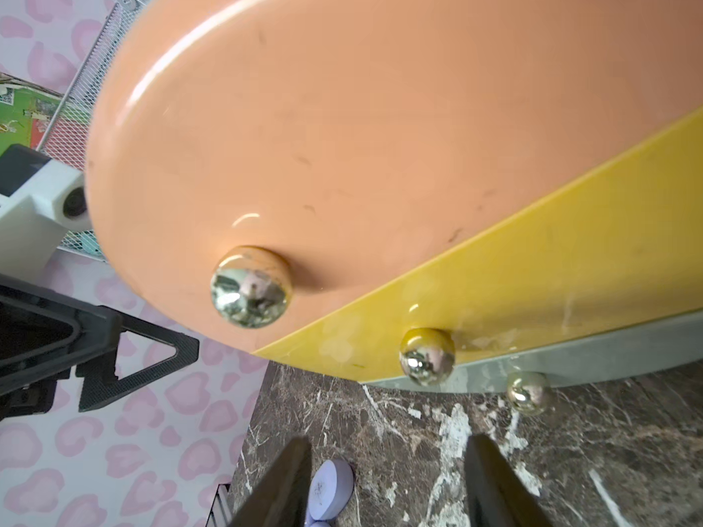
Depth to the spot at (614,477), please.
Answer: 0.17 m.
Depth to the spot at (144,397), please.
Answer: 0.62 m.
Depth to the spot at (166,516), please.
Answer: 0.63 m.
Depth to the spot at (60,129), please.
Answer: 0.51 m.
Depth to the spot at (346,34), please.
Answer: 0.05 m.
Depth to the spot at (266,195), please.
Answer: 0.06 m.
